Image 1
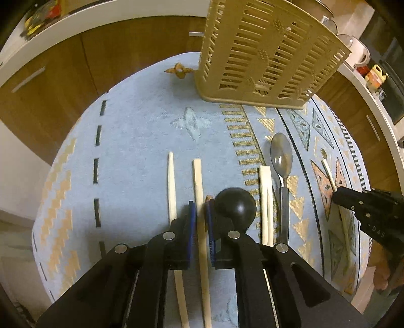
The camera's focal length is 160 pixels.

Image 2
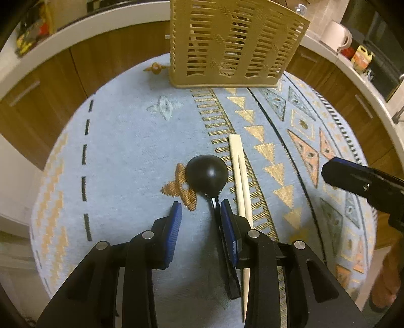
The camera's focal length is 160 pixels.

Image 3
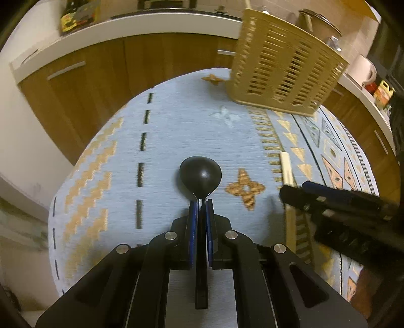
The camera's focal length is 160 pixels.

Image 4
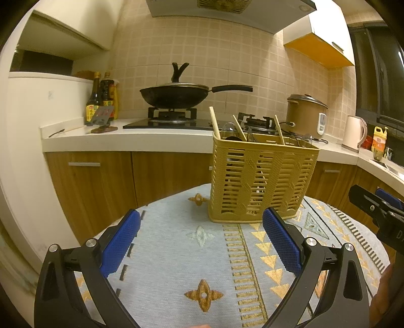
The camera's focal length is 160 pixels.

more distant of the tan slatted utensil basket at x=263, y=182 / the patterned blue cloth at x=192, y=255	tan slatted utensil basket
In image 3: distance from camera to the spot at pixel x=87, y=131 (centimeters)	43.5
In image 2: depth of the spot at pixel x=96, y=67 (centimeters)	25.2
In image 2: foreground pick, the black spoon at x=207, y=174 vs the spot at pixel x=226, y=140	black spoon at x=207, y=174
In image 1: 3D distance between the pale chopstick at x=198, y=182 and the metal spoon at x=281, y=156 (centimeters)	10.0
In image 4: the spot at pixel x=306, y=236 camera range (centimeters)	21.2
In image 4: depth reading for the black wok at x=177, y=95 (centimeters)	54.5
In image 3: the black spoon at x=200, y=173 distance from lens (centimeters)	13.3
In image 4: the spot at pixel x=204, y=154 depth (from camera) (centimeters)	43.0
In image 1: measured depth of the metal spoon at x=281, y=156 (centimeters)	16.0
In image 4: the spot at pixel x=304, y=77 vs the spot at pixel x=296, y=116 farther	spot at pixel x=304, y=77
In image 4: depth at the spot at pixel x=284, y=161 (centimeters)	21.1
